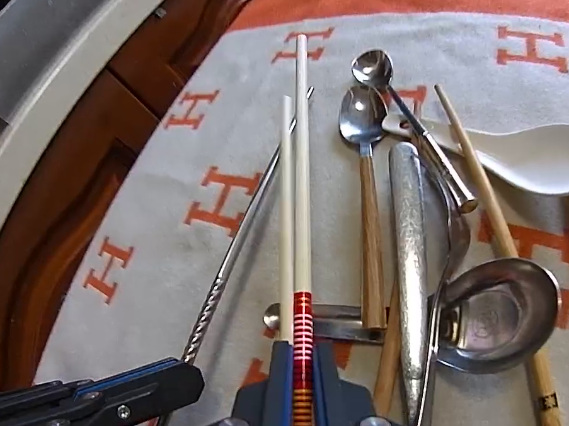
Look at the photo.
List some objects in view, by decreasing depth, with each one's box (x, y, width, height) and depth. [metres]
- small metal spoon: [352, 49, 126, 164]; 0.218 m
- small metal spoon: [338, 85, 50, 244]; 0.204 m

